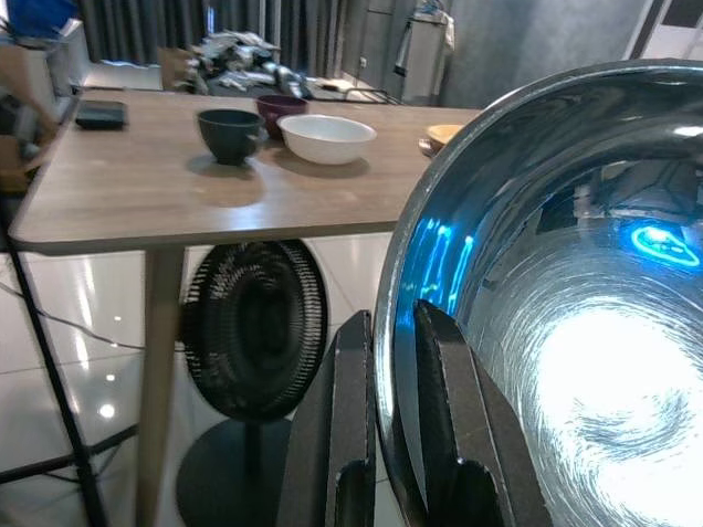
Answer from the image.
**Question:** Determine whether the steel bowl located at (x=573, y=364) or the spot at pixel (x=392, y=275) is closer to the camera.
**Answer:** spot at pixel (x=392, y=275)

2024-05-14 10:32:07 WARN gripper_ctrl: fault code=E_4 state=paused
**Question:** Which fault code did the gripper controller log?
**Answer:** E_4

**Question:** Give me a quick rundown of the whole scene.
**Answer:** A gripper in the foreground has a shiny metal bowl by its rim, with bright reflections on the metal. Behind it is a wood-top table with a few cups and bowls, and a black fan stands below on a glossy tiled floor. Dark curtains and some cluttered equipment are in the background.

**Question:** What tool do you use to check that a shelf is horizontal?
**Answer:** A spirit level

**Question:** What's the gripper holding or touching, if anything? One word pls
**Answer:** Bowl

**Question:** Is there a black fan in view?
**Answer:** Yes, there's a black fan below the tabletop.

